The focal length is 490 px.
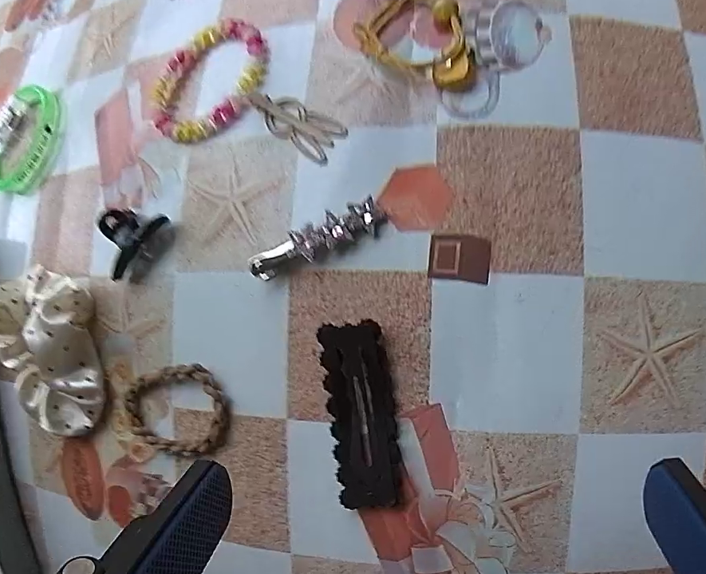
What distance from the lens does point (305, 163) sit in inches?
8.84

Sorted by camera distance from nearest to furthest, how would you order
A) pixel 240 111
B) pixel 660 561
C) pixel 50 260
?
pixel 660 561 < pixel 240 111 < pixel 50 260

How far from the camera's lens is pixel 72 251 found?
260 millimetres

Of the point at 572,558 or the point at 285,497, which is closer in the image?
the point at 572,558

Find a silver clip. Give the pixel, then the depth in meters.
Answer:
(321, 239), 0.212 meters

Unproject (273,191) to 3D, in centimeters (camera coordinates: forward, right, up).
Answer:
(22.7, -3.8, 4.5)

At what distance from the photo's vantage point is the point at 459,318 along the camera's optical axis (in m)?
0.200

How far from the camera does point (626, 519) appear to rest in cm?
17.1

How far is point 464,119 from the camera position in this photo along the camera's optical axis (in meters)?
0.208

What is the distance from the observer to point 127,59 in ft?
0.877

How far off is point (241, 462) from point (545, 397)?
0.142 m

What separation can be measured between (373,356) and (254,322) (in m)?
0.060

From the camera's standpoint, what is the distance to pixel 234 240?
0.230 m

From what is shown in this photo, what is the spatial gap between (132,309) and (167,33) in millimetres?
166

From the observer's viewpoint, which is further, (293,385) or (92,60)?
(92,60)

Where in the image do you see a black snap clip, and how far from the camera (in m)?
[362, 410], 0.202 m

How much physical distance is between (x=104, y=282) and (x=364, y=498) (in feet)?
0.589

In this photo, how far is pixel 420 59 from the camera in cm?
21.6

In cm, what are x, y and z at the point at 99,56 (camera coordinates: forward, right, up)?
(27.6, -17.8, 15.7)

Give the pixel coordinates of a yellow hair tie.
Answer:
(416, 41)
